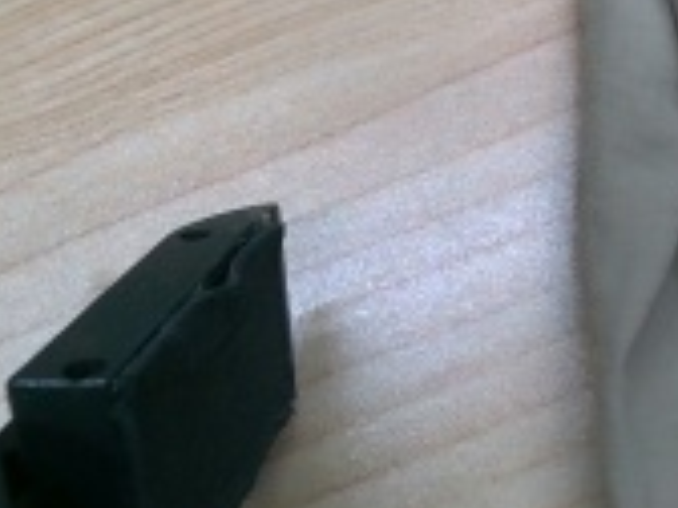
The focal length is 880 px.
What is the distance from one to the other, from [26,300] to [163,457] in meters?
0.055

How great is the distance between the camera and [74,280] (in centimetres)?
11.9

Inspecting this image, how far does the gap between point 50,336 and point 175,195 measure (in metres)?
0.023

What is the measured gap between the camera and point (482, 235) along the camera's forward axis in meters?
0.112

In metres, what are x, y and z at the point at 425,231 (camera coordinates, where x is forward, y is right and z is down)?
(0.113, 0.012, -0.003)

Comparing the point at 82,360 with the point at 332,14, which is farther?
the point at 332,14

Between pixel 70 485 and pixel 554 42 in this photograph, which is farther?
pixel 554 42

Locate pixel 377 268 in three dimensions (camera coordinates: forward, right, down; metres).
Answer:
(0.113, 0.005, 0.002)

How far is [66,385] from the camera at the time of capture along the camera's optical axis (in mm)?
66

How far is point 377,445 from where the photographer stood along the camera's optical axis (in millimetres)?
104

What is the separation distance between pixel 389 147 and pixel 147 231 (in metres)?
0.033

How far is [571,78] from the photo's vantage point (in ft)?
0.373

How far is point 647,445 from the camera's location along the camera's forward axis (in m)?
0.086

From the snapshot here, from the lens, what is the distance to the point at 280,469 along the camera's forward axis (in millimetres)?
105

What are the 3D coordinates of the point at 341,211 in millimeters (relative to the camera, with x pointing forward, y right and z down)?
(116, 1, -6)

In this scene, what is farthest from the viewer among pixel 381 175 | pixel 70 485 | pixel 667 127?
pixel 381 175

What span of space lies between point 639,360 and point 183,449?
46mm

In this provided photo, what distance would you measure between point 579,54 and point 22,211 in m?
0.076

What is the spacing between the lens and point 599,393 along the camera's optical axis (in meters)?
0.096

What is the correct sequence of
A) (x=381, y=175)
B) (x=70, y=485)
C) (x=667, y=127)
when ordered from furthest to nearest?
(x=381, y=175)
(x=667, y=127)
(x=70, y=485)

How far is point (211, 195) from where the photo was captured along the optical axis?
0.396 feet

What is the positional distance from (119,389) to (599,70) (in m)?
0.069

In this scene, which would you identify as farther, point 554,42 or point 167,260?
point 554,42
